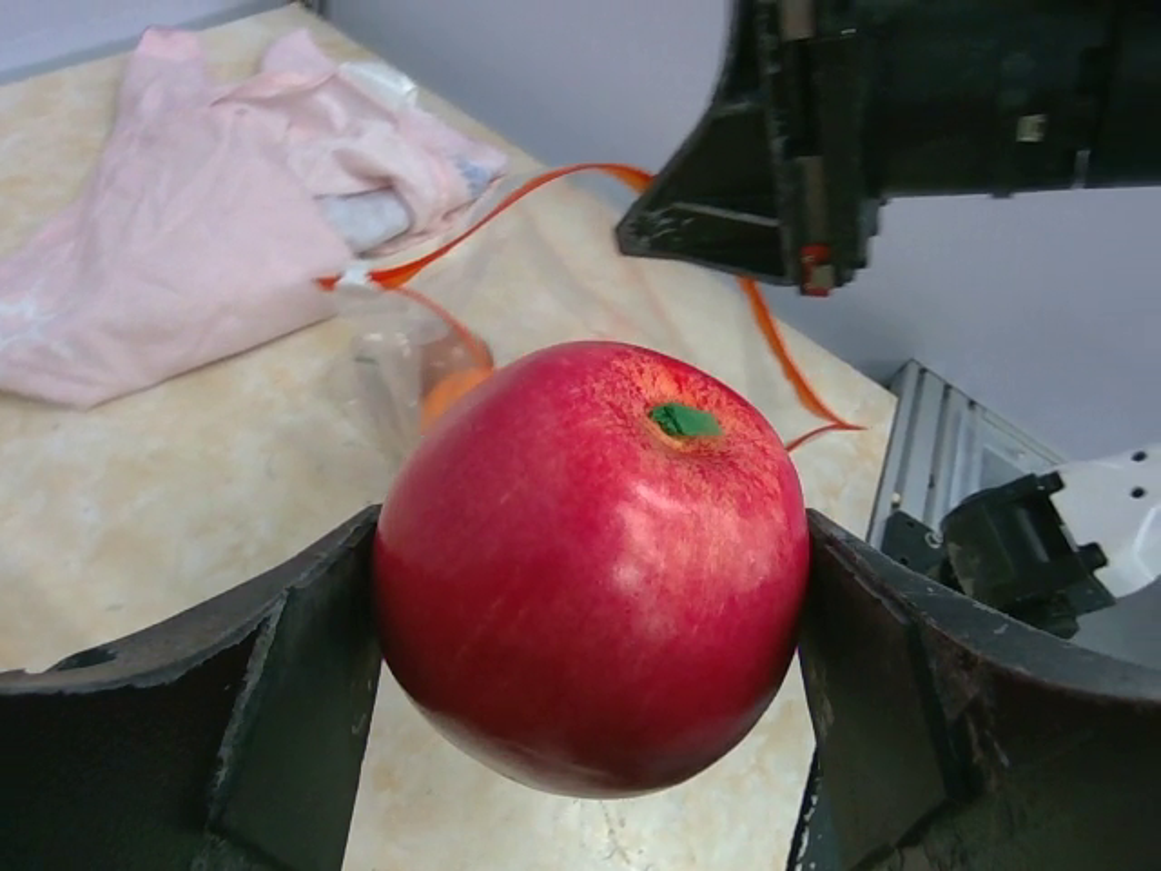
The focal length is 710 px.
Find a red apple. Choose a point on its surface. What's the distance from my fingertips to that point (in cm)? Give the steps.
Where the fingertips would meet: at (594, 528), depth ≈ 14.9 cm
Red apple: at (594, 565), depth ≈ 9.4 cm
Ahead = object depth − fingertip depth = 9.4 − 14.9 = -5.5 cm
Right of the fingertips ≈ 0.0 cm
Down from the fingertips ≈ -0.2 cm
Distance = √(ahead² + right² + down²) = √((-5.5)² + 0.0² + (-0.2)²) = 5.5 cm
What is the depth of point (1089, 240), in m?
0.574
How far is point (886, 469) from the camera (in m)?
0.606
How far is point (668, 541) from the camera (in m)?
0.096
